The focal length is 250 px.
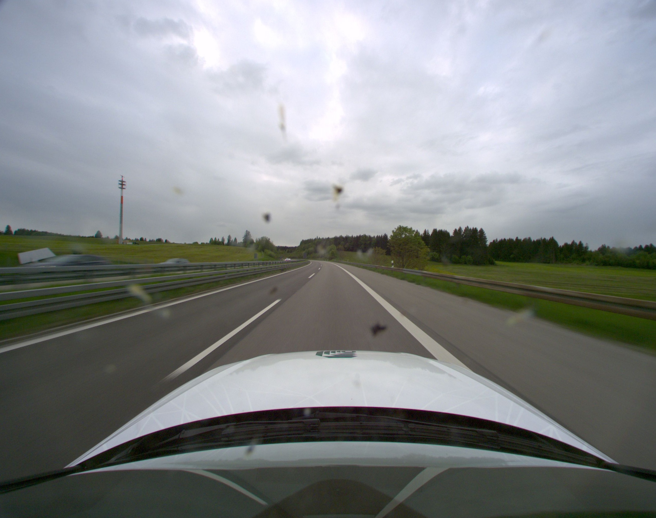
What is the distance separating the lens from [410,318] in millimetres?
6018

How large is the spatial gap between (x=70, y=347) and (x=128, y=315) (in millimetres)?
2817

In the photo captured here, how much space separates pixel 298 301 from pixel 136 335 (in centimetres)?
472

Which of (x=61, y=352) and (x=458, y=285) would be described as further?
(x=458, y=285)

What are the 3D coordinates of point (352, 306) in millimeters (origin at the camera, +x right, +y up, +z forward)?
(637, -1522, 7738)

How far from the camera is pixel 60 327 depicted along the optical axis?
576cm

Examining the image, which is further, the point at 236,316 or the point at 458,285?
the point at 458,285

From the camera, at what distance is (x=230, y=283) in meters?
15.4

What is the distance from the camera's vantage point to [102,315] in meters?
6.77

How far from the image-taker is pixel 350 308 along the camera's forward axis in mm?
7434

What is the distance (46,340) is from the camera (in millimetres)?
4903

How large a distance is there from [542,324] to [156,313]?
33.0ft

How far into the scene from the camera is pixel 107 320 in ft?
21.2

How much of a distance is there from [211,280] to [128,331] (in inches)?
335

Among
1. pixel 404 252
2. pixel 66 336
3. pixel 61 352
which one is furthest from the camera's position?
pixel 404 252

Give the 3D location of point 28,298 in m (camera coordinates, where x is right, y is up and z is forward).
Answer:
(-7.85, -1.05, 6.35)

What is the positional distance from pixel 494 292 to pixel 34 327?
12410 millimetres

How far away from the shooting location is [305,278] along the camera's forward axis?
1937cm

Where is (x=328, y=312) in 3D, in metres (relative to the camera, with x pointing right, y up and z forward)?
(-0.11, -1.53, 6.87)

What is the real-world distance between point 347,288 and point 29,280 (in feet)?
37.1

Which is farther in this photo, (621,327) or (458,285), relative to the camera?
(458,285)

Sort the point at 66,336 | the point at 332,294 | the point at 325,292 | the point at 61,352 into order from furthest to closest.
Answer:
the point at 325,292
the point at 332,294
the point at 66,336
the point at 61,352

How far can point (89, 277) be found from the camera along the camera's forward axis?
975cm
